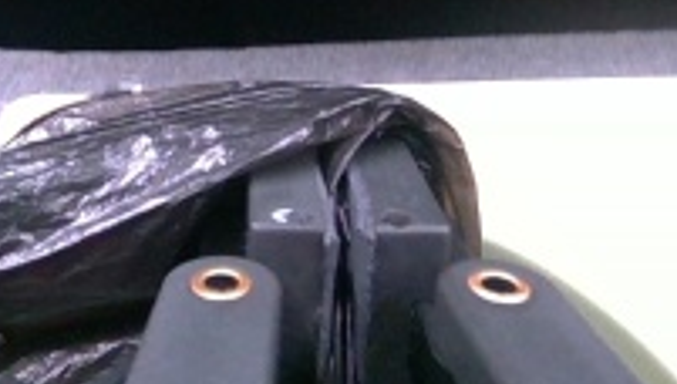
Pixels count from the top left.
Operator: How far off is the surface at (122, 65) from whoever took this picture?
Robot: 1411 mm or so.
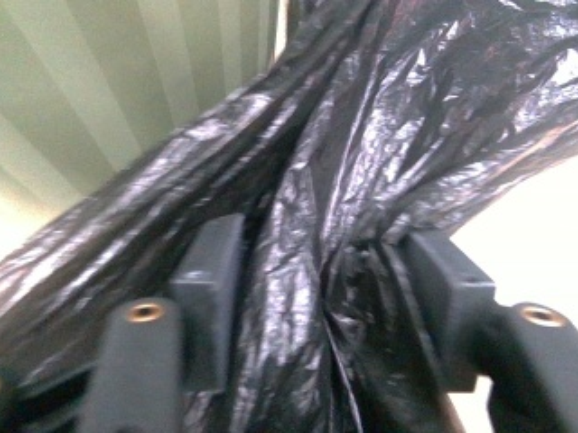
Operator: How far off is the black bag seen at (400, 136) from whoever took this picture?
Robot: 114 mm or so.
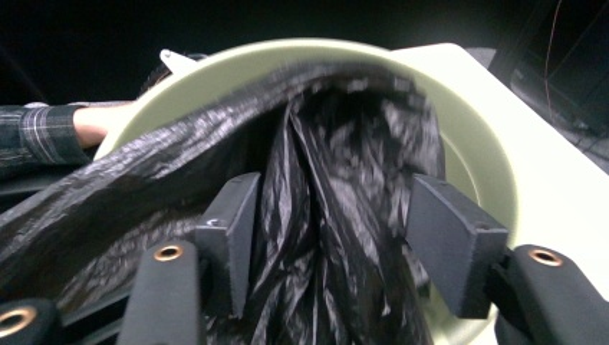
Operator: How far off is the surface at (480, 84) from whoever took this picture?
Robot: 524 mm or so.
